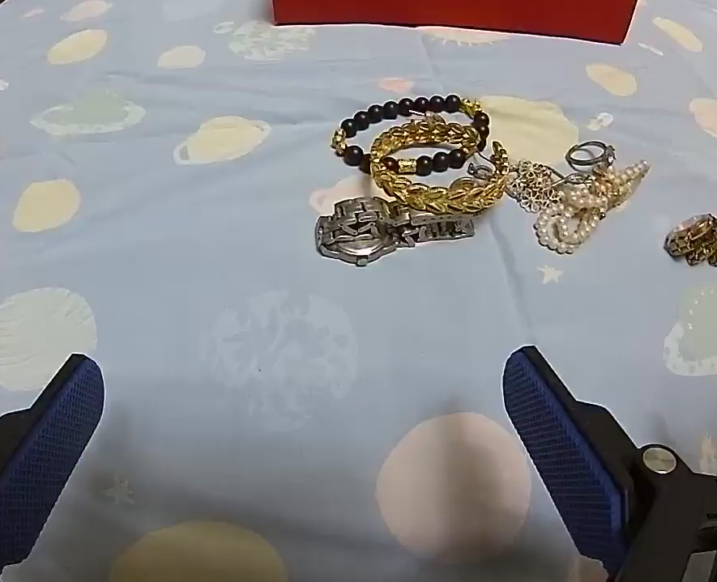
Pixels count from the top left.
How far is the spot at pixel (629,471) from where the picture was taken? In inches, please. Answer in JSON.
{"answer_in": 2.9}

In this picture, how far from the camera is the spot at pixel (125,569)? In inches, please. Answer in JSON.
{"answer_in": 4.7}

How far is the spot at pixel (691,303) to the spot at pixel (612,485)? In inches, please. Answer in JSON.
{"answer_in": 5.6}

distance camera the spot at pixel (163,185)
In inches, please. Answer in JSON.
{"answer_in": 7.9}

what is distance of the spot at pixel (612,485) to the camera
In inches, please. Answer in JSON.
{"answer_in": 2.8}

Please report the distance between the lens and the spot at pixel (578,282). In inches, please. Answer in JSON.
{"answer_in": 7.1}

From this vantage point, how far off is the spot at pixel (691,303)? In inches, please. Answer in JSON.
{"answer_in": 6.9}

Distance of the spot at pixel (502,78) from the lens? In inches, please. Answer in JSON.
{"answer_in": 9.8}

